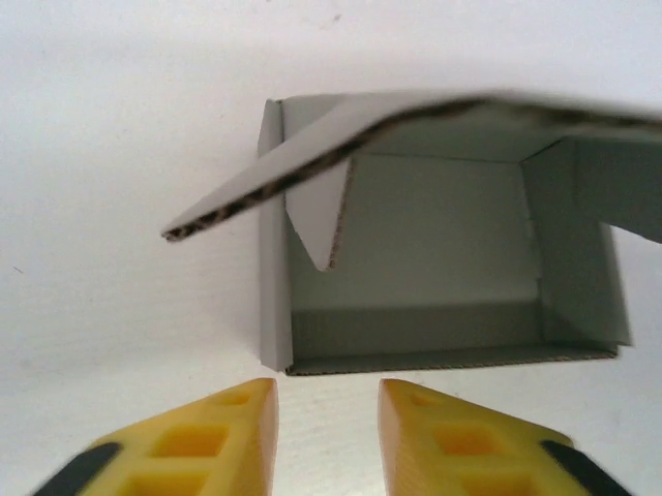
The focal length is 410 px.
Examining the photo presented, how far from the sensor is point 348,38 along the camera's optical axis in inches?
8.39

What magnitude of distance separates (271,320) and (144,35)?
0.480 ft

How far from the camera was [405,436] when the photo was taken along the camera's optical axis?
68 millimetres

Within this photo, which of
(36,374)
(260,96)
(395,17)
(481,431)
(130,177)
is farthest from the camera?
(395,17)

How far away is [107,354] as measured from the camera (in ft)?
0.528

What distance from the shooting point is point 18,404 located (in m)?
0.151

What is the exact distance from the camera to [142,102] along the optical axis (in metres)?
0.183

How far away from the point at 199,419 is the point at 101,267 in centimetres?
12.1

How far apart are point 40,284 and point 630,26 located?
36.3cm

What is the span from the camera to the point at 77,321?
16.1 cm

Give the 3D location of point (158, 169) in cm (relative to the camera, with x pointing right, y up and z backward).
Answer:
(-7.5, 3.5, -17.9)

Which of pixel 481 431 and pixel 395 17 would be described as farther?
pixel 395 17

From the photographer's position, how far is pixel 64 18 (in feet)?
0.601

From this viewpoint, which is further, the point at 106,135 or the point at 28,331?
the point at 106,135

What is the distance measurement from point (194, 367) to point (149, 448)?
11.0 centimetres

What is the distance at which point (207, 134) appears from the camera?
187 millimetres

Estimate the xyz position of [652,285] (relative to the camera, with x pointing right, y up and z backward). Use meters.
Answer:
(0.182, -0.021, -0.225)

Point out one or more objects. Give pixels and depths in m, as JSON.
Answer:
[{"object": "box", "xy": [414, 259], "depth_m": 0.197}]
